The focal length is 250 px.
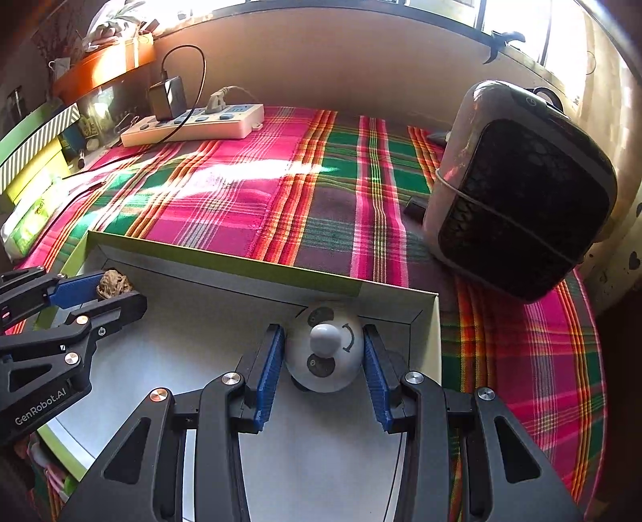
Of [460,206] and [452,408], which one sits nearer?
[452,408]

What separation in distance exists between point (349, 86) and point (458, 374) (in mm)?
442

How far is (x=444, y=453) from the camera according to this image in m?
0.043

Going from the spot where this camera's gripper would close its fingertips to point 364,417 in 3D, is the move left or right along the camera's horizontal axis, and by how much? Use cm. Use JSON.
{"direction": "right", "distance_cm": 2.1}

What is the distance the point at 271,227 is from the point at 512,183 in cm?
15.9

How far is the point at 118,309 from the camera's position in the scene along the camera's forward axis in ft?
0.335

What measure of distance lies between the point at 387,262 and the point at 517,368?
0.407 ft

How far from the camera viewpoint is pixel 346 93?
0.354m

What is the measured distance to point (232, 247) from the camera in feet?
0.537

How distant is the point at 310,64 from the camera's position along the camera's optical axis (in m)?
0.323

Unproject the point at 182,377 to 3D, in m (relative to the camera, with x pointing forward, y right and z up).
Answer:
(0.110, -0.074, -0.059)

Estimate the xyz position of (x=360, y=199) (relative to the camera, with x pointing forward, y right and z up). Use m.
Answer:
(0.201, 0.035, 0.059)

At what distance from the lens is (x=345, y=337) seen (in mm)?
106

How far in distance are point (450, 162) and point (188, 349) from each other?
0.182 meters

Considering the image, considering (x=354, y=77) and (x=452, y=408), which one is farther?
(x=354, y=77)

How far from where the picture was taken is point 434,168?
250mm

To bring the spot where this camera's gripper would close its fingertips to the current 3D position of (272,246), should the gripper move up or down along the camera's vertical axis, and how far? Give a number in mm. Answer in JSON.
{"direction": "up", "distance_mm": 52}

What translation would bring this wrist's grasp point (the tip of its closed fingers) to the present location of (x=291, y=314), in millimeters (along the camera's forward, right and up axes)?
(6, -16, 11)

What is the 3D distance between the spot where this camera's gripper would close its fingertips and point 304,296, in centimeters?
2.4

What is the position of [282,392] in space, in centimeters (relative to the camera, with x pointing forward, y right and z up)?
(11.1, -1.8, -6.1)

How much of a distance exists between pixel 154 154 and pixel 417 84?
0.426 metres

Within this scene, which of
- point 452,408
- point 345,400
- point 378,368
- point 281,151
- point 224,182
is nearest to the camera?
point 452,408

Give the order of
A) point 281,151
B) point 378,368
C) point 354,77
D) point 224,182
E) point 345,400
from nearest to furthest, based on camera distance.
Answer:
point 378,368 → point 345,400 → point 224,182 → point 281,151 → point 354,77

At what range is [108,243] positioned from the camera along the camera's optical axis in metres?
0.132

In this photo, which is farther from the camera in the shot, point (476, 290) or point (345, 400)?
point (476, 290)

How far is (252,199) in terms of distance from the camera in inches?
7.65

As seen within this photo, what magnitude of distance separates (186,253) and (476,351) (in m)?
0.182
